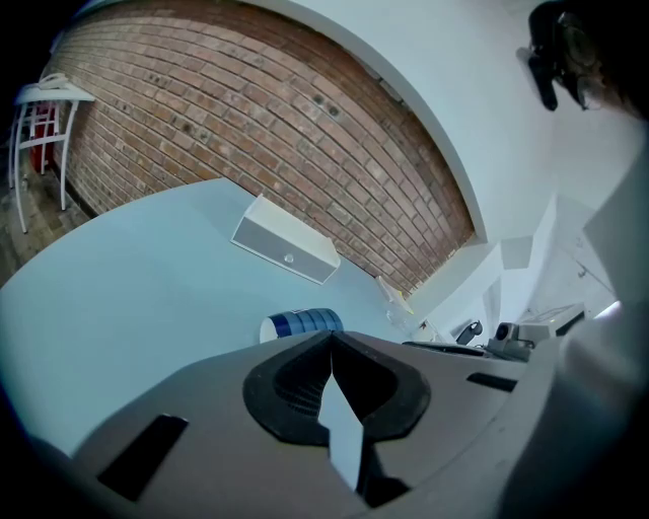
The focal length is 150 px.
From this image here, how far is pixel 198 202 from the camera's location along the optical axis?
284mm

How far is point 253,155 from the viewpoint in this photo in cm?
46.4

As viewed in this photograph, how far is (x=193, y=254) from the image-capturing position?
19.6 cm

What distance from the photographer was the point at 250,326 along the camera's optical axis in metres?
0.188

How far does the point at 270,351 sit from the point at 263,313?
163mm

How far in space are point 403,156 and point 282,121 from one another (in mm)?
489

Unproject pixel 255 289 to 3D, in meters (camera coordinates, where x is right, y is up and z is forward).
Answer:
(-0.120, -0.055, 0.241)

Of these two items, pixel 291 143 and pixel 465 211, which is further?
pixel 465 211

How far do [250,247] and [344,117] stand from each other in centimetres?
55.5

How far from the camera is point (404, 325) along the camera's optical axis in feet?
1.804

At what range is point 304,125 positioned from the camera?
43.8 cm

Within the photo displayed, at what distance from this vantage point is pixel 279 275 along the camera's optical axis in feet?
1.029

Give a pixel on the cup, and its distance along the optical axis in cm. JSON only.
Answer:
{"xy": [302, 322], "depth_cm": 16.7}

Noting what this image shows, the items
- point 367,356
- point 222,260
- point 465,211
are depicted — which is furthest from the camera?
point 465,211

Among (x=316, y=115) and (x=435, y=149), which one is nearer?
(x=316, y=115)

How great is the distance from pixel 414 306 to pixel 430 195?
69.0cm

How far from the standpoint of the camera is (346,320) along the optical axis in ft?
1.144

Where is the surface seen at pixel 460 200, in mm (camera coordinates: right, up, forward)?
(745, 316, 653)
